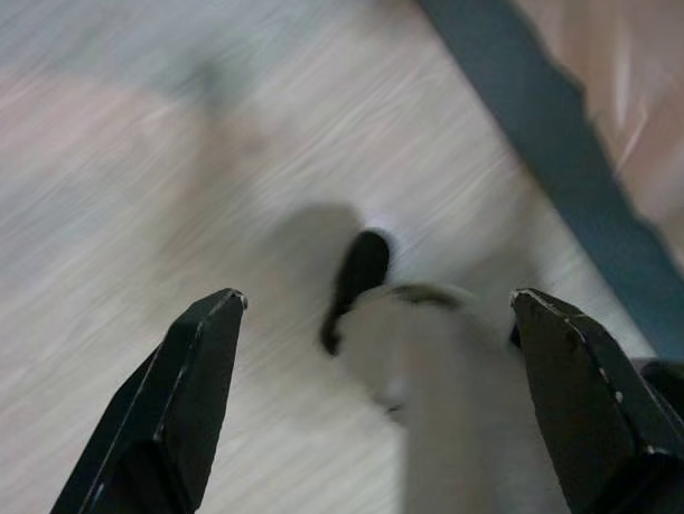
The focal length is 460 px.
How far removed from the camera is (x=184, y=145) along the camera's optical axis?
0.59 meters

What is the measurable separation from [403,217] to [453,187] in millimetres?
83

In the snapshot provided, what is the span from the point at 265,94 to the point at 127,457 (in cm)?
57.8

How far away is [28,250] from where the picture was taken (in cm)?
59.0

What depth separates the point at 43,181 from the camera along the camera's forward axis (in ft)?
1.91

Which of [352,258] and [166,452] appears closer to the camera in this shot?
[166,452]

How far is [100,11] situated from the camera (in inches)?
22.35

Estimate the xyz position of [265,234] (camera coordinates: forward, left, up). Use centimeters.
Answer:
(61.7, 10.2, 3.0)

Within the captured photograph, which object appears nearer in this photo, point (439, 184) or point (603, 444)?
point (603, 444)

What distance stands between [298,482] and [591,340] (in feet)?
2.18

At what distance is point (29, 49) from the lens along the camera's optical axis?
1.869 ft

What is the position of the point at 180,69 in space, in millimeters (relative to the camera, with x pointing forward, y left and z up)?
(578, 203, 236)

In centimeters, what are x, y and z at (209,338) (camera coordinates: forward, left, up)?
(8.7, 2.5, -1.6)

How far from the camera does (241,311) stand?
0.365 feet

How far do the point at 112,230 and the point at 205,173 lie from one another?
0.14 m

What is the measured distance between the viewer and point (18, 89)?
0.57 meters

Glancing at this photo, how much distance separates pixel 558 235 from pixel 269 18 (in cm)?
49.9

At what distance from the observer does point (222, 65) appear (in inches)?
22.94

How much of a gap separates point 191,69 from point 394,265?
0.37m

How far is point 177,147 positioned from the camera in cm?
59.5
